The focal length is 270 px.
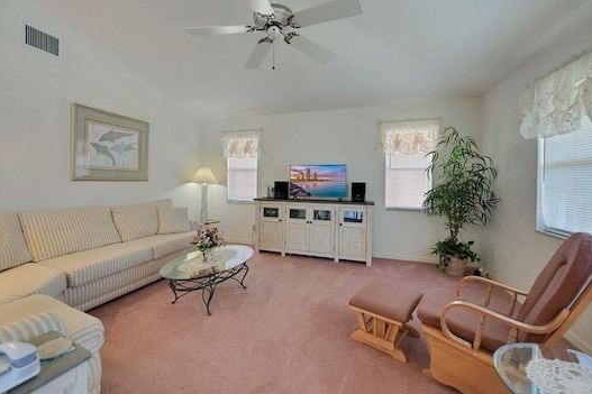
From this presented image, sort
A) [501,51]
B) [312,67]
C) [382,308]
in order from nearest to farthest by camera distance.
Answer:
[382,308], [501,51], [312,67]

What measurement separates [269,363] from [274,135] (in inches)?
145

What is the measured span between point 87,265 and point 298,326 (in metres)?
1.96

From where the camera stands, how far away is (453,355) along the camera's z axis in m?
1.70

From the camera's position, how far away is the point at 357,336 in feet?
7.19

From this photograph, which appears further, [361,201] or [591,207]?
[361,201]

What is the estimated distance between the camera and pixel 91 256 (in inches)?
102

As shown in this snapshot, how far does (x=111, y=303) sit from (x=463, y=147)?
4.71 meters

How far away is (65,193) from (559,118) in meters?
4.80

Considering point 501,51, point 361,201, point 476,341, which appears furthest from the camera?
point 361,201

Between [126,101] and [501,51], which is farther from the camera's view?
[126,101]

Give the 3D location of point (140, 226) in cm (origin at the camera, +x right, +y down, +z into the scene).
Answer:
(-205, 37, 343)

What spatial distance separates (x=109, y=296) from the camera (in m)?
2.59

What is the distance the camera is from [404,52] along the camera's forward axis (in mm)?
2823

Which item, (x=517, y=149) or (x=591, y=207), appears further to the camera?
(x=517, y=149)

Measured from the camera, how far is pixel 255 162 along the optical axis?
16.4ft

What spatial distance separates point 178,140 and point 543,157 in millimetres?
4879

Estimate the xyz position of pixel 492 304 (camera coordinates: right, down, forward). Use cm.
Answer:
(193, 105, 280)

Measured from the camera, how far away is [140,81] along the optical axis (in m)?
3.74

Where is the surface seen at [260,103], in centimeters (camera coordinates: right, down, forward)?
(-61, -156, 434)

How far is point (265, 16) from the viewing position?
172 centimetres

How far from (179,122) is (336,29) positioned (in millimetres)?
3202

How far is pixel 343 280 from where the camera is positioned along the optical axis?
3444 millimetres
